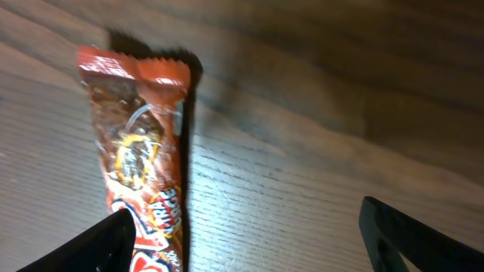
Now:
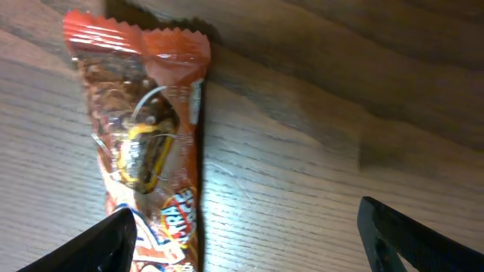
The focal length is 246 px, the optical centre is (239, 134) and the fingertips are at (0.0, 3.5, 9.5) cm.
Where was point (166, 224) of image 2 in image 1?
[153, 216]
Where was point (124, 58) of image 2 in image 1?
[121, 82]
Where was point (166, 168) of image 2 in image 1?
[153, 170]
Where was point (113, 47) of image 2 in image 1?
[113, 73]
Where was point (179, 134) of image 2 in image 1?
[164, 143]
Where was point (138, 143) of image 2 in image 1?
[130, 149]
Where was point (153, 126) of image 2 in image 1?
[143, 136]
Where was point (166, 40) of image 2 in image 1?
[155, 67]
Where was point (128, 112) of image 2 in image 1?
[123, 125]
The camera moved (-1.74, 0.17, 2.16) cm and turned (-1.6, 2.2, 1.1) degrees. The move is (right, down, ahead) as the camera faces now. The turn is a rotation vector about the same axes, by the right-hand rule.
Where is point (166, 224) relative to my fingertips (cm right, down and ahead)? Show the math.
Same point in image 1: (153, 216)
Lens distortion: small
With the camera's turn undone = (153, 216) rotated by (1.6, -2.2, -1.1) degrees = (145, 211)
Parallax in x = 145 − 166 = -21 px
Pixels from centre = 145 − 239 = -94 px
Depth = (focal length × move right − pixels from centre × move ahead) ÷ parallax = (246 × (-1.74) − (-94) × 2.16) ÷ (-21) = (-428.04 − (-203.04)) ÷ (-21) = -225 ÷ (-21) = 10.7 cm
Right of the camera = (x − centre x) × depth ÷ focal length = (166 − 239) × 10.7 ÷ 246 = -3.2 cm
Down from the camera = (y − centre y) × depth ÷ focal length = (224 − 134) × 10.7 ÷ 246 = 3.9 cm
Offset = (right, down, depth) − fingertips = (-3.2, 3.9, 10.7) − (0.0, 3.5, 9.5) = (-3.2, 0.4, 1.2) cm
Between the fingers? maybe
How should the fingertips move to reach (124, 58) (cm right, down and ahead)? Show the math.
Same point in image 1: (121, 82)
Lens distortion: small
With the camera's turn undone = (121, 82) rotated by (1.6, -2.2, -1.1) degrees = (107, 76)
Parallax in y = 76 − 58 = 18 px
Pixels from centre = 76 − 134 = -58 px
Depth = (focal length × move down − pixels from centre × move ahead) ÷ parallax = (246 × 0.17 − (-58) × 2.16) ÷ 18 = (41.82 − (-125.28)) ÷ 18 = 167.1 ÷ 18 = 9.3 cm
Right of the camera = (x − centre x) × depth ÷ focal length = (124 − 239) × 9.3 ÷ 246 = -4.3 cm
Down from the camera = (y − centre y) × depth ÷ focal length = (58 − 134) × 9.3 ÷ 246 = -2.9 cm
Offset = (right, down, depth) − fingertips = (-4.3, -2.9, 9.3) − (0.0, 3.5, 9.5) = (-4.3, -6.4, -0.2) cm
Between the fingers? no
